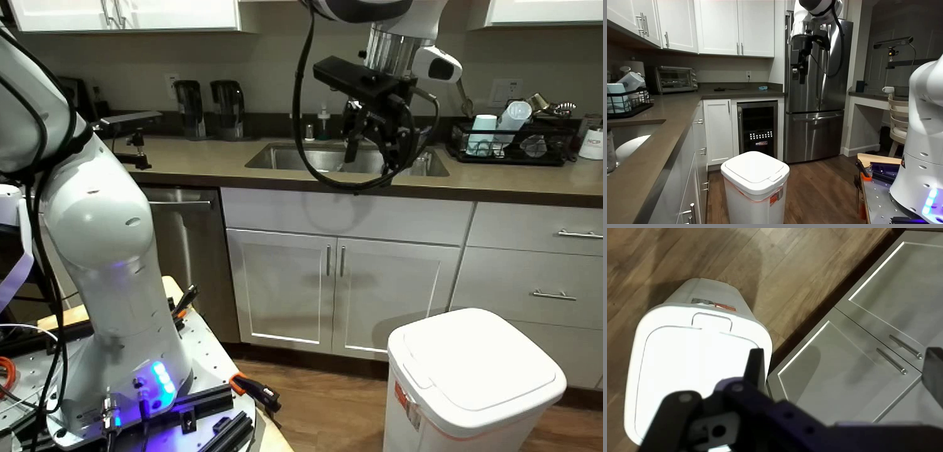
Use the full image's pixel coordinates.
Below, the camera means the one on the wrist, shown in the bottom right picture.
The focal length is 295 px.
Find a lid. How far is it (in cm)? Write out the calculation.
Position in the image: (688, 371)
Edge pixels: (626, 388), (745, 317)
Apparent size = sqrt((745 - 626)^2 + (388 - 317)^2) = 139 px
Physical size ≈ 31.7 cm
Distance = focal length * physical size / apparent size = 295 * 31.7 / 139 = 67.3 cm
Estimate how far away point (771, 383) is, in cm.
120.6
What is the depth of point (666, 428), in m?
0.091
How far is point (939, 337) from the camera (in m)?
0.707
